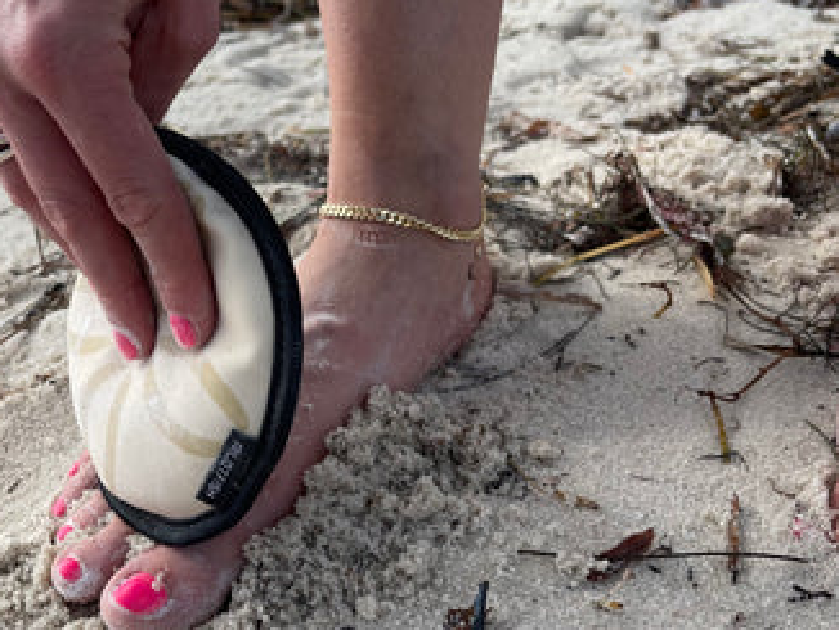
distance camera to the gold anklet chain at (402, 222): 24in
